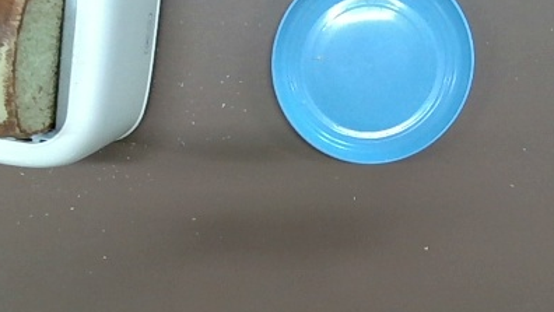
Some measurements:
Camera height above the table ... 0.559 m.
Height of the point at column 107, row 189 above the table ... 0.000 m.
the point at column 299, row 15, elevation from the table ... 0.017 m.
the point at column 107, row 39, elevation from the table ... 0.150 m.
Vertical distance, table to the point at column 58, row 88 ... 0.149 m.
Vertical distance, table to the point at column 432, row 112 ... 0.015 m.
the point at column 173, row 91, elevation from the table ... 0.000 m.
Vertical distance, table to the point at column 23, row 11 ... 0.227 m.
